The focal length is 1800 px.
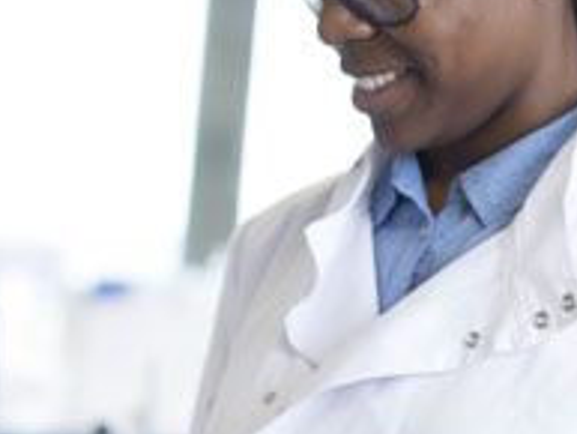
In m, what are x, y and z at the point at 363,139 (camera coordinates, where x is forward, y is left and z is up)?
(1.56, -0.06, 0.07)

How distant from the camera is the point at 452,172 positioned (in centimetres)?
125

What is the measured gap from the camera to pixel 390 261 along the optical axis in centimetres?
125

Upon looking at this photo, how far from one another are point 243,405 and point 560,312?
25cm

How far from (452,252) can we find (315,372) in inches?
4.9

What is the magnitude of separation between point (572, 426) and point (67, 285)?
418 cm

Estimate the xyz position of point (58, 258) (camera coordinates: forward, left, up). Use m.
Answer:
(6.17, 0.77, -0.14)

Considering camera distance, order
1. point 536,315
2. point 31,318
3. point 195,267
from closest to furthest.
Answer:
point 536,315 < point 31,318 < point 195,267

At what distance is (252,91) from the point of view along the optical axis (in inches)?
247

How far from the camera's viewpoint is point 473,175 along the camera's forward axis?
121 centimetres

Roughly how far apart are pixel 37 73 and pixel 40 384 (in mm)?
1905

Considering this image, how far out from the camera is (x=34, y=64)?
6222 mm

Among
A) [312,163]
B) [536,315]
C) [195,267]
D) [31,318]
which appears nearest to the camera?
[536,315]

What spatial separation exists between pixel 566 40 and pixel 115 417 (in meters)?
3.18

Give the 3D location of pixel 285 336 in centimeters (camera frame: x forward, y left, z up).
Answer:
(125, 0, -8)

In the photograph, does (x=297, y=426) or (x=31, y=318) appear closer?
(x=297, y=426)

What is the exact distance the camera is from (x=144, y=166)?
633 centimetres

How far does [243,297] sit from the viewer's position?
1.38 metres

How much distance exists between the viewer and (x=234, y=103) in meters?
6.43

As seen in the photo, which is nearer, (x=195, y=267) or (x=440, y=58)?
(x=440, y=58)

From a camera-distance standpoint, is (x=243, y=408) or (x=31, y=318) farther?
(x=31, y=318)

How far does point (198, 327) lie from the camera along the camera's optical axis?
4099mm

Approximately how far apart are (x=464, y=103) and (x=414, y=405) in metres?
0.20
